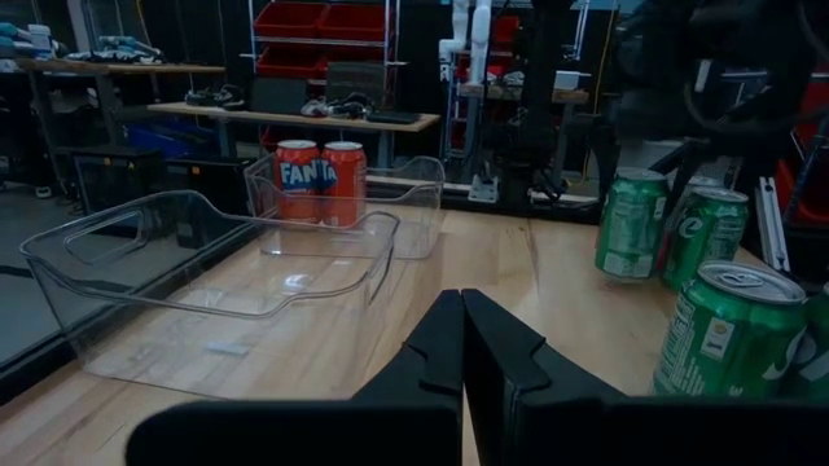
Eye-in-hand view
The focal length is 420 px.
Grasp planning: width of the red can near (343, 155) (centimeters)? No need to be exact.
approximately 6 cm
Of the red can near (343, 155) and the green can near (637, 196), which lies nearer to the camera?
the green can
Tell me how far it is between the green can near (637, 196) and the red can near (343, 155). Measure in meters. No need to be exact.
approximately 0.38 m
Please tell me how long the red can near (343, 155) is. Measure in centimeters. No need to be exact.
approximately 12 cm
